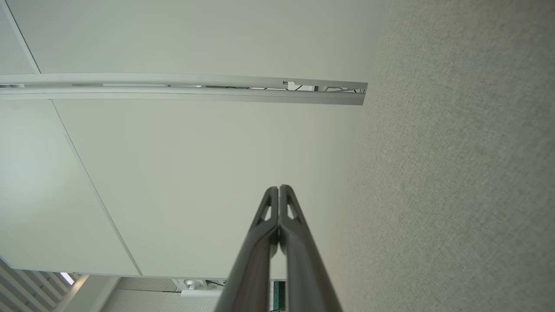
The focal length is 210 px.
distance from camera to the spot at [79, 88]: 619 mm
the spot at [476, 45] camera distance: 135 mm
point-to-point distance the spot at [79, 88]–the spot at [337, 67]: 765 mm
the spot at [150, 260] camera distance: 982 mm
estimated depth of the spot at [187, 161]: 755 mm
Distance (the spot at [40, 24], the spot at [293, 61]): 705 mm
